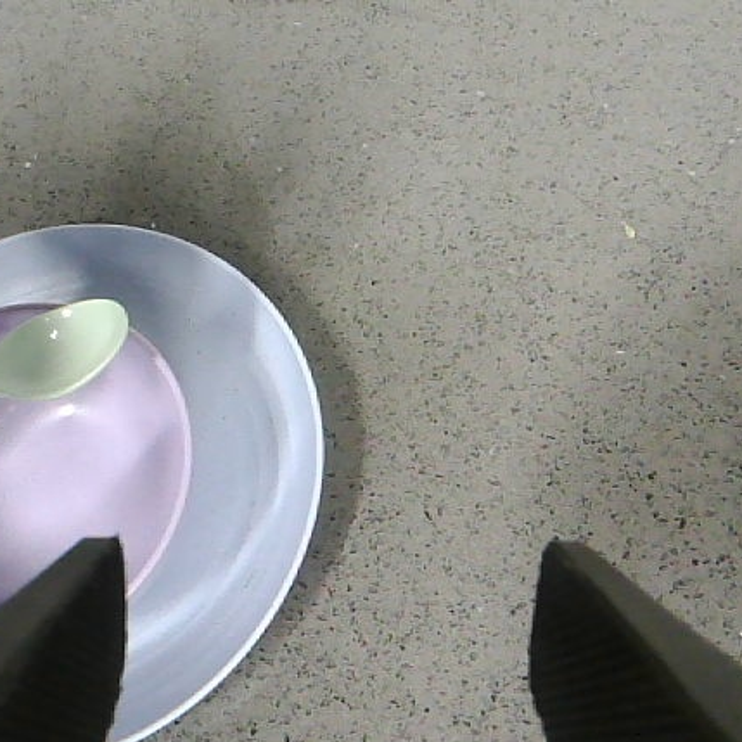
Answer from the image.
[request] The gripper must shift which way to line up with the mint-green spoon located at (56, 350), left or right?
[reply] For the mint-green spoon located at (56, 350), it's left.
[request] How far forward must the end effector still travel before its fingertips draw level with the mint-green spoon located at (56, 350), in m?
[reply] Approx. 0.189 m.
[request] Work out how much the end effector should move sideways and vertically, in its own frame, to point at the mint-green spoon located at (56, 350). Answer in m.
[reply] It's 0.097 m left and 0.025 m down in the gripper's frame.
